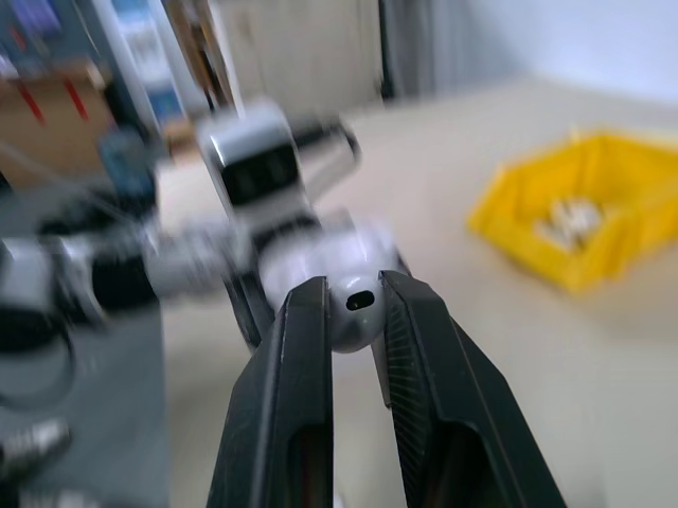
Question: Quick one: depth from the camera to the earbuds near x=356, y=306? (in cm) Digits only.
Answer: 9.4

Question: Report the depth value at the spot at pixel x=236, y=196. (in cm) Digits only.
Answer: 21.6

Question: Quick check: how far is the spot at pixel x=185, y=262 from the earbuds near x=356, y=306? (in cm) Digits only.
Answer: 20.3

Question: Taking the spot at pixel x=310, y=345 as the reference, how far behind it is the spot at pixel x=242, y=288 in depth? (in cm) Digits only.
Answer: 18.5

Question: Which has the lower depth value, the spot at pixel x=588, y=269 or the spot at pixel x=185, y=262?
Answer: spot at pixel x=185, y=262

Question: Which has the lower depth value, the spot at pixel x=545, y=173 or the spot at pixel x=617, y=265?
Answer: spot at pixel x=617, y=265

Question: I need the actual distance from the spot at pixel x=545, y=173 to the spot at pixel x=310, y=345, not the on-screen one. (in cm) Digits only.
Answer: 39.9

